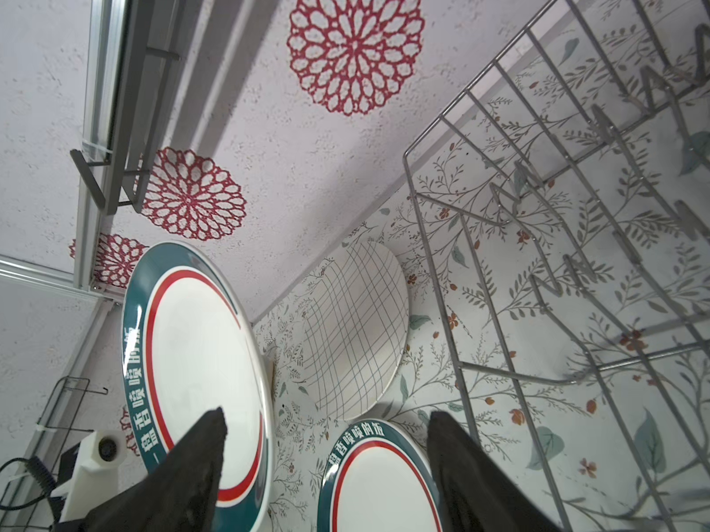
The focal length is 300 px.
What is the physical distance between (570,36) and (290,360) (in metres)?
0.61

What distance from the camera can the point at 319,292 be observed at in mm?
585

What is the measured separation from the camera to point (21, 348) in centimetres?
56.1

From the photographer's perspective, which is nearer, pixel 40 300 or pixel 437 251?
pixel 437 251

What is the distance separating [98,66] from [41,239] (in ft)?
1.50

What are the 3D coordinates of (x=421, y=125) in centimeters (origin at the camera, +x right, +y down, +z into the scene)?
(10.2, -20.6, 47.7)

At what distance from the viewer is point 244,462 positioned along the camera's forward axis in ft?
0.56

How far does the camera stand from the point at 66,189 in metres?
0.48

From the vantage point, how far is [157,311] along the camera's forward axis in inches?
8.74

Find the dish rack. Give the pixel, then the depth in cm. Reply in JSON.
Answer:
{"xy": [550, 231], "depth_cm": 30.6}

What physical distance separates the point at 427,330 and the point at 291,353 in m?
0.34

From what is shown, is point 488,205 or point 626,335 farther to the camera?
point 488,205

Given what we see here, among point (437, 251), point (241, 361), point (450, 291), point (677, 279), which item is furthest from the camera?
point (437, 251)

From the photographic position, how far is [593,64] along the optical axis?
1.024 ft

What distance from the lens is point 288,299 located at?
706 millimetres

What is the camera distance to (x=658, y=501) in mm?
206

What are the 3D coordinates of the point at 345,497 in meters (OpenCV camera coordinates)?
(-0.013, 0.266, 0.372)

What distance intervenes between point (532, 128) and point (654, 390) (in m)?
0.26

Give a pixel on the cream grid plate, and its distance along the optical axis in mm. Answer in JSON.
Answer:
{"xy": [355, 322], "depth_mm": 476}
